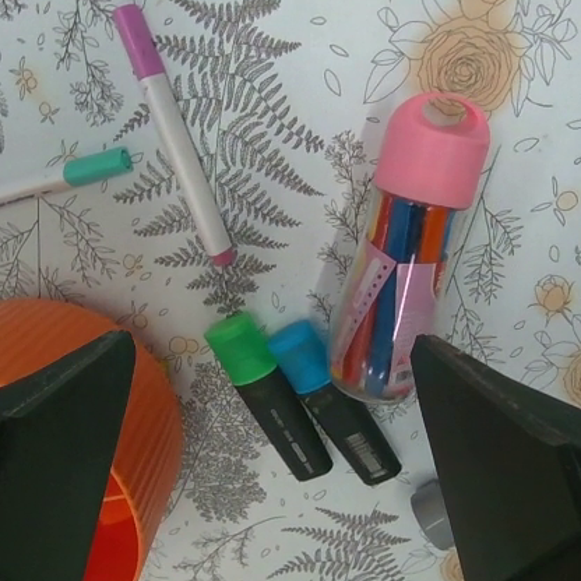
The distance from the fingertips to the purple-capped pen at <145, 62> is 154 mm.
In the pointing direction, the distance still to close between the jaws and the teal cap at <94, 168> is 123 mm.
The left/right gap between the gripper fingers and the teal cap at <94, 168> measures 86 mm to the left.
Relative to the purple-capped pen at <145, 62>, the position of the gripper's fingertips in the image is lower.
